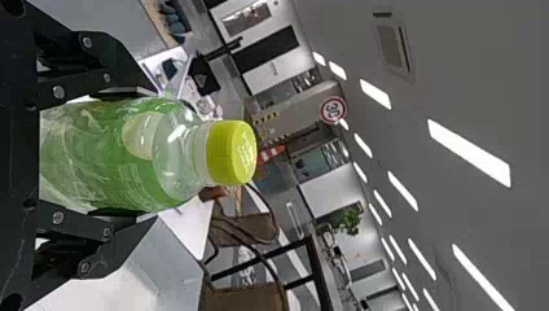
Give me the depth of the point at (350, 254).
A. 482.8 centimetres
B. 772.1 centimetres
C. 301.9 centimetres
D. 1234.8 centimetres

D

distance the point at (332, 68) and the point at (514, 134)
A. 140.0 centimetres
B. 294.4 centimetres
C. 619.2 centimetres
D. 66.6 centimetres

C

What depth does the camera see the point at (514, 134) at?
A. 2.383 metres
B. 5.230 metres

A

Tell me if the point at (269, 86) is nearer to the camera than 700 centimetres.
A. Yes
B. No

B

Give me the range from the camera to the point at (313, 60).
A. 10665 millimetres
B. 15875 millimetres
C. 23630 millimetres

A

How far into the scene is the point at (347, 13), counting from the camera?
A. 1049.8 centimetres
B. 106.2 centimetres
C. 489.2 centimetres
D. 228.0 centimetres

C

